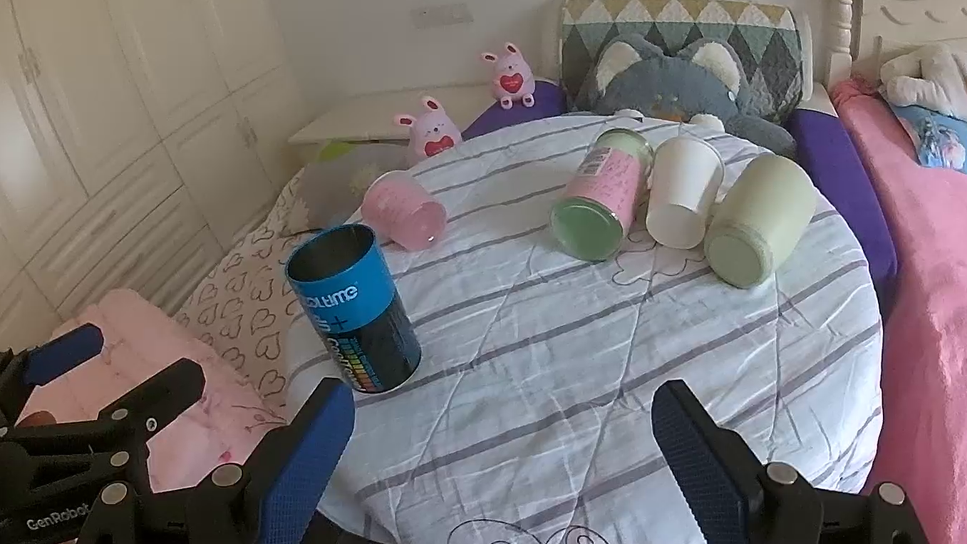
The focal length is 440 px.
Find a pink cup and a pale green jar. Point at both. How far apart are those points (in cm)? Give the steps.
Pink cup: pixel (406, 211), depth ~ 39.7 cm
Pale green jar: pixel (759, 220), depth ~ 28.0 cm
Offset across the image ~ 27.6 cm
Depth offset = 39.7 - 28.0 = 11.7 cm
Distance = sqrt(offset across the image**2 + depth offset**2) = sqrt(27.6**2 + 11.7**2) = 30.0 cm
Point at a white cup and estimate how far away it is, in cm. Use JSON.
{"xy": [684, 193], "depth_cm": 33.0}
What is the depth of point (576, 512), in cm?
21.6
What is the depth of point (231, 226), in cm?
174.3
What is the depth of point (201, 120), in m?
1.48
